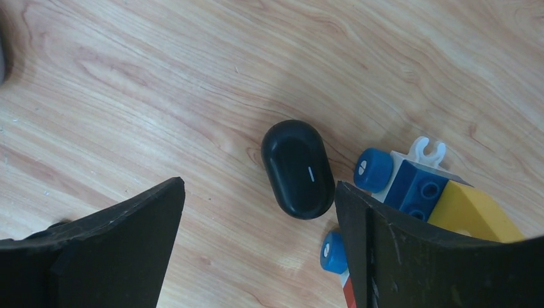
The width across the black charging case at (x=293, y=153) works out to 3.8 centimetres.
The true length of the black charging case at (x=293, y=153), not its pixel size, is 6.4 centimetres.
